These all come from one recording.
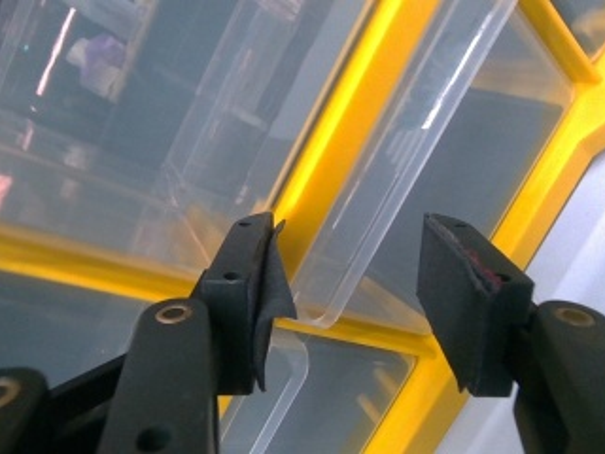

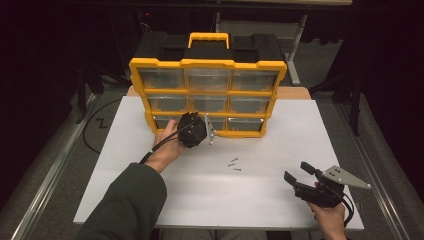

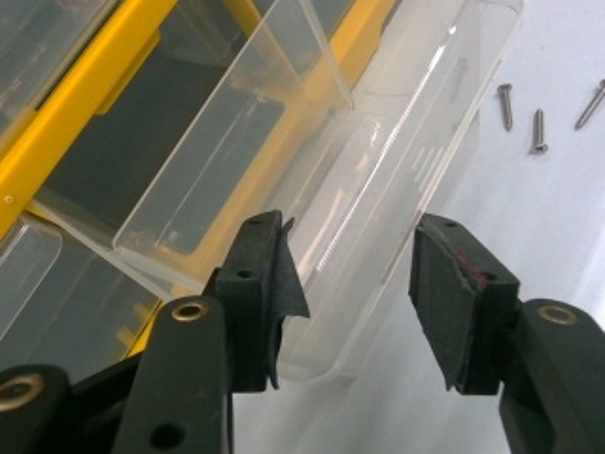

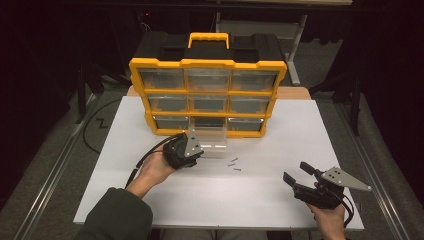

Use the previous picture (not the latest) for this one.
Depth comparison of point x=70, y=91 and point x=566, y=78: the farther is point x=566, y=78.
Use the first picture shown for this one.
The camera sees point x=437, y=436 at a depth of 17.6 cm.
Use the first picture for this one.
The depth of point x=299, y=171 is 10.9 cm.
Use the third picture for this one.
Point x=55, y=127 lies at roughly 13.8 cm from the camera.
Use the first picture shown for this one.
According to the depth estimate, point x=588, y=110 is 14.9 cm from the camera.
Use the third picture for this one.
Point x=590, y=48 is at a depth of 19.4 cm.
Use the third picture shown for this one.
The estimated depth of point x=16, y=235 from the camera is 14.0 cm.
